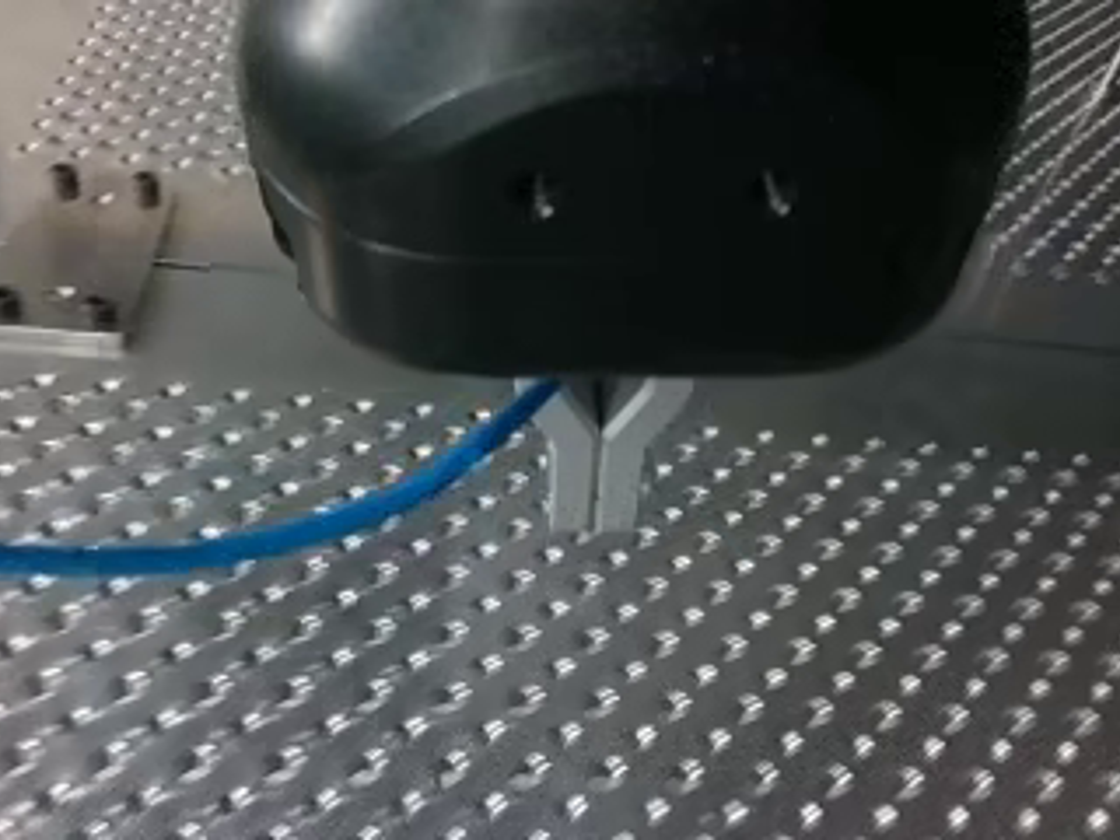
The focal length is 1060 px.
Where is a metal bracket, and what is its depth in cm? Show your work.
Location: (68, 274)
Endpoints: (7, 241), (144, 285)
Span in pixels = √((144 - 7)² + (285 - 241)²) = 144 px
Actual span ≈ 5.2 cm
Depth = focal length × actual span / span in pixels = 1060 × 5.2 / 144 = 38.3 cm
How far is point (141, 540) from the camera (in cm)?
29.9
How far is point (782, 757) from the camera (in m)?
0.279
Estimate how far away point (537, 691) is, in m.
0.282
